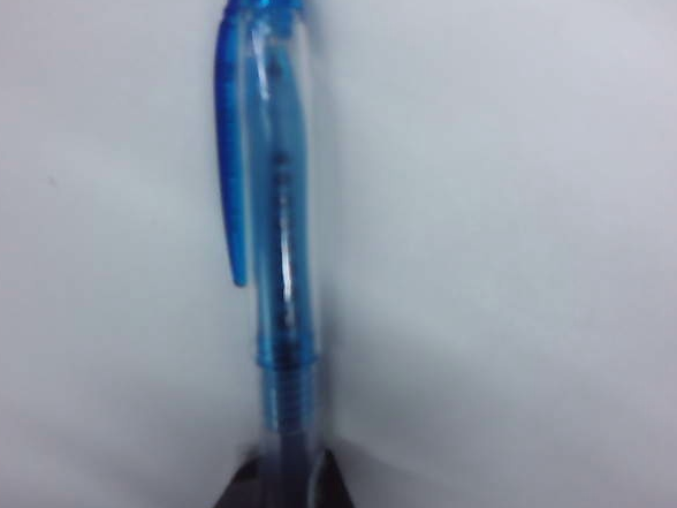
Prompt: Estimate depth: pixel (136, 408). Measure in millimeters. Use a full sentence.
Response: Pixel (136, 408) has a depth from the camera of 102 millimeters.

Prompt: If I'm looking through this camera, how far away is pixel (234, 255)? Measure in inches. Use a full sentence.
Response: Pixel (234, 255) appears at a camera distance of 3.4 inches.

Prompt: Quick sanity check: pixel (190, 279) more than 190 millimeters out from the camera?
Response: No.

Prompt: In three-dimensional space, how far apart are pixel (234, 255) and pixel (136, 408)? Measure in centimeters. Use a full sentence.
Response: The distance of pixel (234, 255) from pixel (136, 408) is about 4.0 centimeters.

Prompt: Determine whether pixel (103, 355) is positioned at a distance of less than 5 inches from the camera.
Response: Yes.

